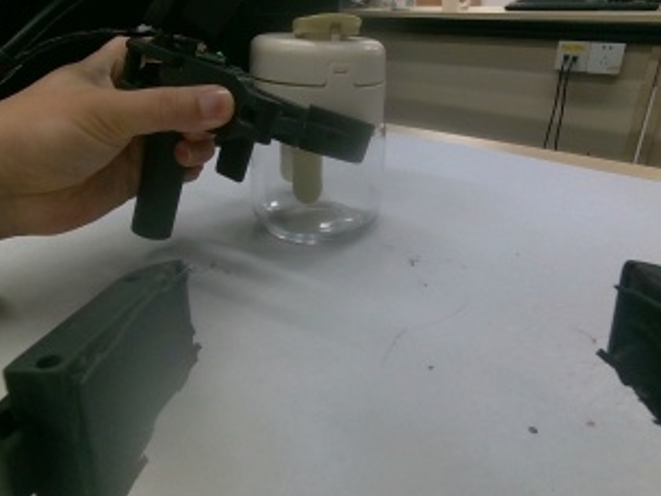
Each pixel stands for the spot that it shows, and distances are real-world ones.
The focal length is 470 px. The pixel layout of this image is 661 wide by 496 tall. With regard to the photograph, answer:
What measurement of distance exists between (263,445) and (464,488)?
0.071 meters

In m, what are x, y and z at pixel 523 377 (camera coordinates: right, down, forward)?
(0.080, 0.054, 0.189)

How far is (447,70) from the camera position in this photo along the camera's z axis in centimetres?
151.4

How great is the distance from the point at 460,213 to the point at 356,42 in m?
0.138

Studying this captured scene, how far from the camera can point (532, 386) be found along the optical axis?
184 millimetres

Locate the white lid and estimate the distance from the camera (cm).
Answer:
[319,63], 24.6 cm

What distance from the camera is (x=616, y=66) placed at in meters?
1.231

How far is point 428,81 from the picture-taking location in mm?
1570

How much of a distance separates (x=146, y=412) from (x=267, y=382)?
125 mm

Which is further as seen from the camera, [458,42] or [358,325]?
[458,42]

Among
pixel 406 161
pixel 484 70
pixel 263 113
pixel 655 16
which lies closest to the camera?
pixel 263 113

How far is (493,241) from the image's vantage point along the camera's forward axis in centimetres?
29.1

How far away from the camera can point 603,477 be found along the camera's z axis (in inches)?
5.84

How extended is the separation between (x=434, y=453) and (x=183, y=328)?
0.114 metres

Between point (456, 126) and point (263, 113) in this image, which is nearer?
point (263, 113)

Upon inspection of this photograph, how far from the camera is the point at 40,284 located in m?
0.274

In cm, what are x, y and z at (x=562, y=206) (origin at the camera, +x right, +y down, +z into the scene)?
(16.7, -3.0, 33.0)

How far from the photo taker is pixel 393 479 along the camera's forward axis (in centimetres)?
15.4
